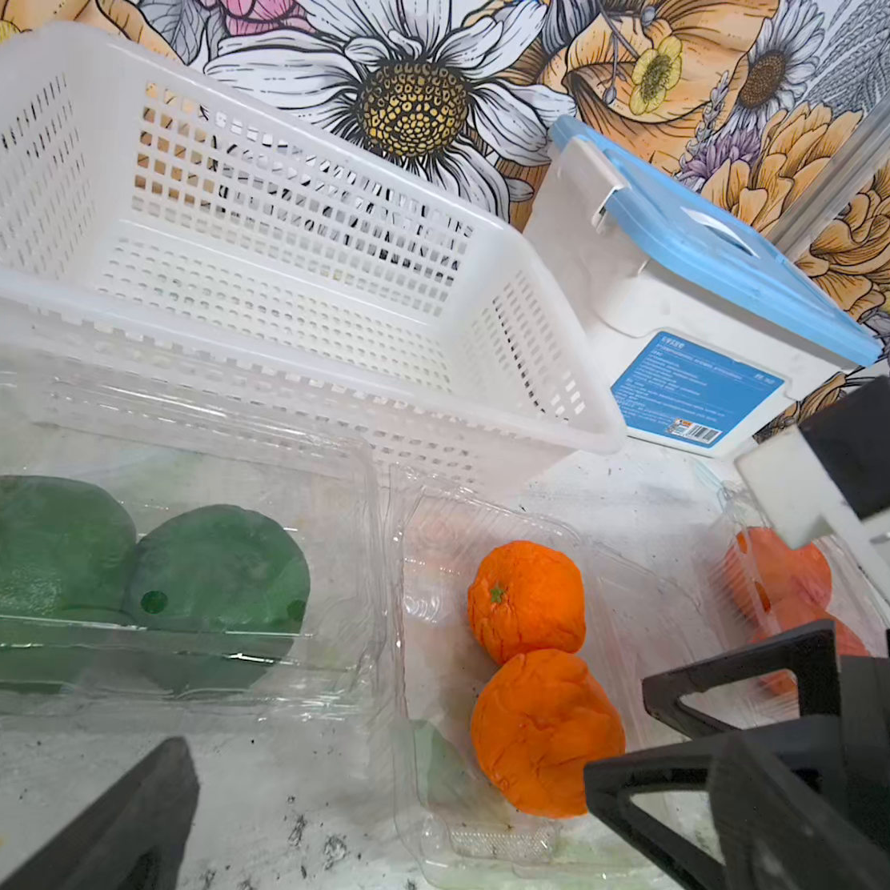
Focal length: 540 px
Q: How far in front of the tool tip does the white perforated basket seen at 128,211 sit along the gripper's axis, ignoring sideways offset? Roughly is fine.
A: 35cm.
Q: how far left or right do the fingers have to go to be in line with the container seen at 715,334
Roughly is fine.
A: Estimate: 22cm right.
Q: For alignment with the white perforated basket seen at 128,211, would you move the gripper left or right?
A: Left!
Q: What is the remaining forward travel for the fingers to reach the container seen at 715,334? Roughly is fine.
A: Estimated 39cm.
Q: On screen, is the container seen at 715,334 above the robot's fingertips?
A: Yes.
